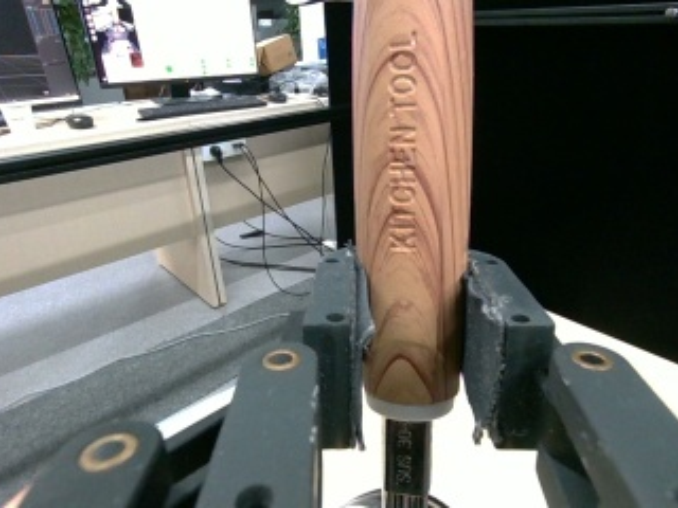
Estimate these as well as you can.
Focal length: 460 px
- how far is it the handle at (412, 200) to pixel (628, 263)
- 1.132 meters
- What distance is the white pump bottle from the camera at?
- no white pump bottle in view
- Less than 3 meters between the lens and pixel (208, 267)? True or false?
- true
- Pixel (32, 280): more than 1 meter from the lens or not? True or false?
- true
